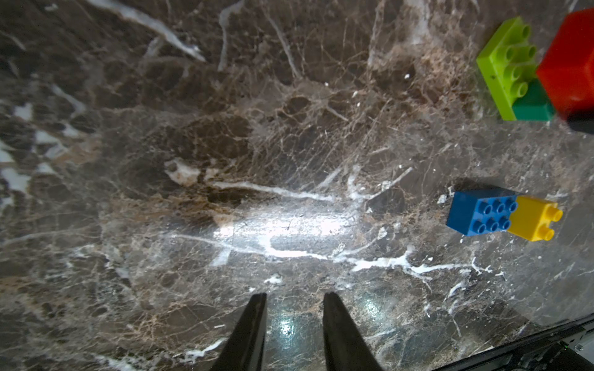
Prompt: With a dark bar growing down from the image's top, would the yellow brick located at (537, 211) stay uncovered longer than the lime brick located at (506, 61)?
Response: Yes

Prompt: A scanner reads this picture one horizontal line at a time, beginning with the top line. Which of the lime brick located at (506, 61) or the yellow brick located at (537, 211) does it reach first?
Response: The lime brick

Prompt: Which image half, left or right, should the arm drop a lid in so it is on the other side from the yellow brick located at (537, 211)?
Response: Left

